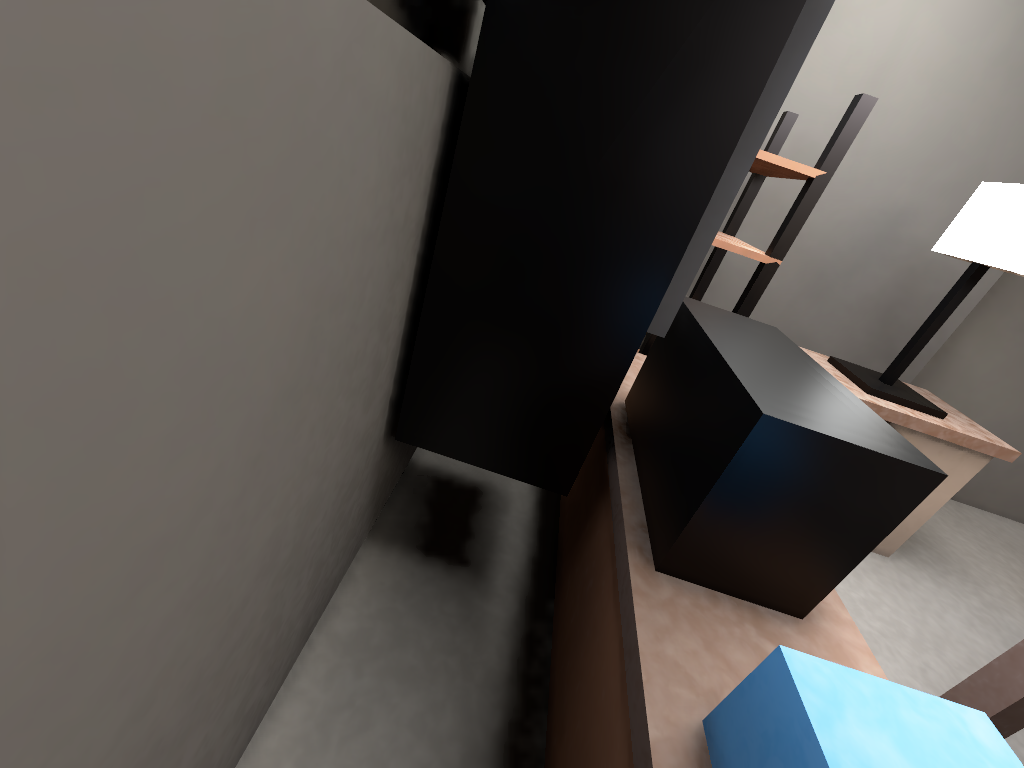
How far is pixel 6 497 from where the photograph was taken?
0.26 m

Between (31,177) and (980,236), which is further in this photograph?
(980,236)

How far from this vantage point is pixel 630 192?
2.600 ft

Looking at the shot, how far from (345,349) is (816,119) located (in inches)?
94.58

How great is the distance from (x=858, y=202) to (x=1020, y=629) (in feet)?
6.72

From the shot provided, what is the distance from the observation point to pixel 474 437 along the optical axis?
1081mm

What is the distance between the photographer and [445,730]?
100.9 cm

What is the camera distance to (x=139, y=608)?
1.372 ft

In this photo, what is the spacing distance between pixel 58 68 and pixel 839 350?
3.04 m

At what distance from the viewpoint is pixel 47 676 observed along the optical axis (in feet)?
1.11

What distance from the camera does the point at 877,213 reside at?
2148 millimetres

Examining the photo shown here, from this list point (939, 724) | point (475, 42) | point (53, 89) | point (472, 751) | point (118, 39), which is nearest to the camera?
point (53, 89)

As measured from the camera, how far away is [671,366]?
3.439 feet

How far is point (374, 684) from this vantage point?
104.5 cm

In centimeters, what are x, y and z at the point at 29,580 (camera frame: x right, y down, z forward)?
(-32.4, 13.2, 29.7)

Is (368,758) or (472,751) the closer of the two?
(368,758)

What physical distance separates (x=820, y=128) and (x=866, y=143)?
0.22m

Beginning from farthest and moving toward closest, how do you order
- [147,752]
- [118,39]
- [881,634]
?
1. [881,634]
2. [147,752]
3. [118,39]

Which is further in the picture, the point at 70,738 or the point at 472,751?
the point at 472,751

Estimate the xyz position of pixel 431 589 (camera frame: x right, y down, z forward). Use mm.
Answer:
(-235, 601, 1294)

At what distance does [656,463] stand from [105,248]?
910 millimetres

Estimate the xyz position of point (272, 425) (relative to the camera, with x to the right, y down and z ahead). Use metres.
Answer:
(-0.300, 0.052, 0.555)

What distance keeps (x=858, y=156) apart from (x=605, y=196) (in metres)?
2.04
